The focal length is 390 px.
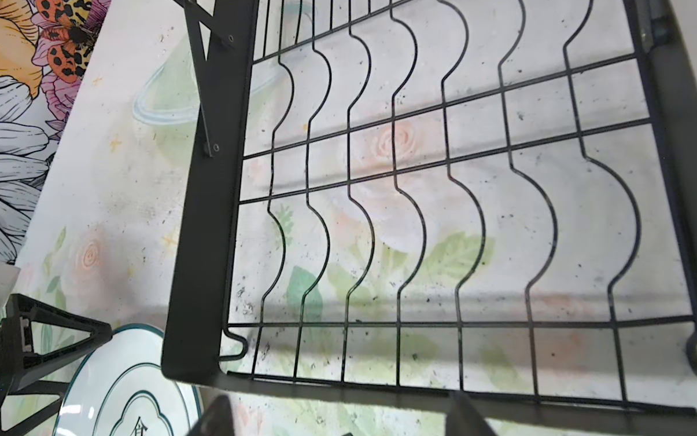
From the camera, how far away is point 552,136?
0.739ft

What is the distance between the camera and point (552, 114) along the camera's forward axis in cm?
22.7

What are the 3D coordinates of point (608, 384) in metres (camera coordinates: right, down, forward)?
(0.127, 0.076, 0.200)

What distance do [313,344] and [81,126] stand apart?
0.486 m

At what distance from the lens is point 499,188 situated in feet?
0.776

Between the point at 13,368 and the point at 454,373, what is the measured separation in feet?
0.973

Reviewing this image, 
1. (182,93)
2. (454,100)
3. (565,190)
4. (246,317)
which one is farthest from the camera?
(182,93)

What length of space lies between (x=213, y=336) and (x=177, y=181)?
18.5cm

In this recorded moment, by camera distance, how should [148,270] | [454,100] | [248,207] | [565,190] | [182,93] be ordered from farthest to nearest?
[182,93]
[148,270]
[248,207]
[454,100]
[565,190]

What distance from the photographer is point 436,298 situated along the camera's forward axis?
9.68 inches

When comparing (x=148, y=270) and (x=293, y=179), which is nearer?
(x=293, y=179)

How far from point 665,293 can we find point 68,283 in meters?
0.556

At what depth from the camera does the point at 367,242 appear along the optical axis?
0.900ft

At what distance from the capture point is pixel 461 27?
0.261 metres

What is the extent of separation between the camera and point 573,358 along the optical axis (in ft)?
0.683

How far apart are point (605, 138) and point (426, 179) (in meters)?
0.101

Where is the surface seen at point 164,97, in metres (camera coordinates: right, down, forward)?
(-0.221, -0.135, 0.452)

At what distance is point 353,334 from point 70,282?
38.3 cm

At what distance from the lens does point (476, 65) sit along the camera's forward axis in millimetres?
251

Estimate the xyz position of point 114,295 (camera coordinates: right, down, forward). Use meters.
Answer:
(-0.249, 0.076, 0.410)

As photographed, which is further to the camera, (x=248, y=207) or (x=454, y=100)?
(x=248, y=207)

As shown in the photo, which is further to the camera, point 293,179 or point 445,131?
point 293,179

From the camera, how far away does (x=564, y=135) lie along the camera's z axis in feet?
0.726
